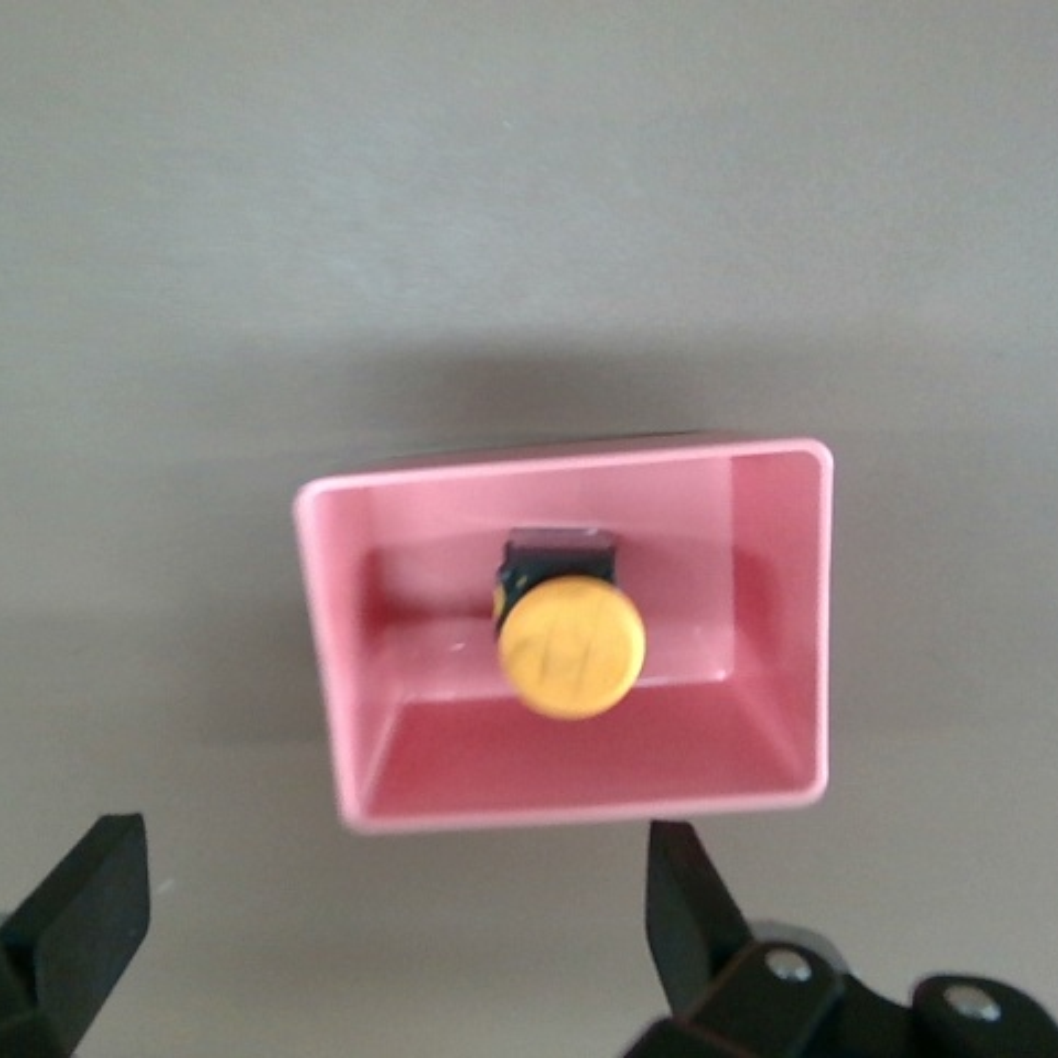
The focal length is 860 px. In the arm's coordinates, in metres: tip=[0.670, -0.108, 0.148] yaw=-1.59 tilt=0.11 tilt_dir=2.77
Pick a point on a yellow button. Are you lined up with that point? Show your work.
Yellow button: at (569, 644)
Going straight down, the gripper lands at: (443, 605)
Gap right in the picture ≈ 0.039 m
Gap up in the picture ≈ 0.013 m (measured parallel to the ground, though from here the point appears below the landing spot)
Picture right, in the arm's axes = (cos(yaw), sin(yaw)) = (cos(-1.59), sin(-1.59)) = (-0.019, -1.000)
Picture up, in the arm's axes = (-sin(yaw), cos(yaw)) = (1.000, -0.019)
Move = gap right × picture right + gap up × picture up = 0.039 × (-0.019, -1.000) + 0.013 × (1.000, -0.019) = (0.012, -0.039) m
New position = tip + move = (0.670, -0.108) + (0.012, -0.039) = (0.682, -0.147) m
Length of the move = √(0.012² + (-0.039)²) = 0.041 m
Lined up (within 0.02 m)? 0.041 ≥ 0.02, so no
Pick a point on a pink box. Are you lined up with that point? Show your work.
Pink box: at (812, 618)
Going straight down, the gripper lands at: (443, 605)
Gap right in the picture ≈ 0.111 m
Gap up in the picture ≈ 0.014 m
Picture right, in the arm's axes = (cos(yaw), sin(yaw)) = (cos(-1.59), sin(-1.59)) = (-0.019, -1.000)
Picture up, in the arm's axes = (-sin(yaw), cos(yaw)) = (1.000, -0.019)
Move = gap right × picture right + gap up × picture up = 0.111 × (-0.019, -1.000) + 0.014 × (1.000, -0.019) = (0.012, -0.111) m
New position = tip + move = (0.670, -0.108) + (0.012, -0.111) = (0.682, -0.219) m
Length of the move = √(0.012² + (-0.111)²) = 0.112 m
Lined up (within 0.02 m)? 0.112 ≥ 0.02, so no
